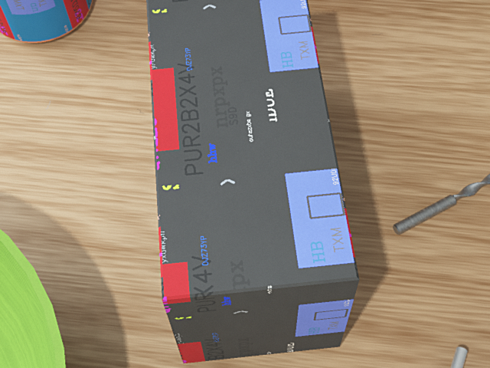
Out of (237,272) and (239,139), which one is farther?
(239,139)

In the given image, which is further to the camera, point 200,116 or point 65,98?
point 65,98

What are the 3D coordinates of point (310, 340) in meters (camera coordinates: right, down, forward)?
(0.025, 0.060, 0.293)

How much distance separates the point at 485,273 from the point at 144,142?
160mm

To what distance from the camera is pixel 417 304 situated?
0.31 m

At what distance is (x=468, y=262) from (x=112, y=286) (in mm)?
149

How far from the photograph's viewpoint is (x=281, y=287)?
0.24 meters

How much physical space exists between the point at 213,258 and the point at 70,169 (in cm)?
12.7

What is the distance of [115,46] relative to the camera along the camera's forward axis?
1.248 ft

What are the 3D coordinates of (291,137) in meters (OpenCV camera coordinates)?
(0.016, -0.016, 0.267)

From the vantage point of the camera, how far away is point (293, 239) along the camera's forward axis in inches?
9.76

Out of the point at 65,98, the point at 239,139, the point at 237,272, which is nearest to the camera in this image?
the point at 237,272

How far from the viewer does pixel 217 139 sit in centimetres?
26.7

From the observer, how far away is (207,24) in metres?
0.29

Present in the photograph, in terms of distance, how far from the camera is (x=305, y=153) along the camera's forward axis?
26.3cm

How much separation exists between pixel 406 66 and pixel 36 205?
0.606 ft

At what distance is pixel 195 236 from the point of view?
0.25m

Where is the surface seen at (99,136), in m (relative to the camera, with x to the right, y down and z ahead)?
(-0.067, -0.022, 0.355)

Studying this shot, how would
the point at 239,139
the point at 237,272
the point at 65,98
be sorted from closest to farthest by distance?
the point at 237,272
the point at 239,139
the point at 65,98

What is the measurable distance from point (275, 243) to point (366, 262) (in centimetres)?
8.7

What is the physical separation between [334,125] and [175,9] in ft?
0.33

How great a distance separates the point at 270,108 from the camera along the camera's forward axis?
273mm
